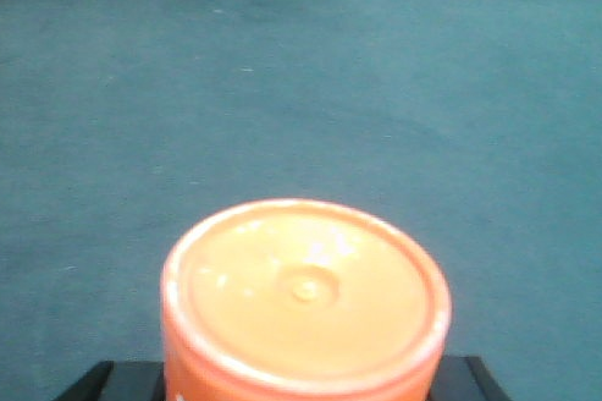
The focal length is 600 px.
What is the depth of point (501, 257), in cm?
52.9
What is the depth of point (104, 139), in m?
0.572
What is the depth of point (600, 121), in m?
0.678
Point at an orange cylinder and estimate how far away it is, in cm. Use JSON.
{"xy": [308, 311], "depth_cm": 8.9}
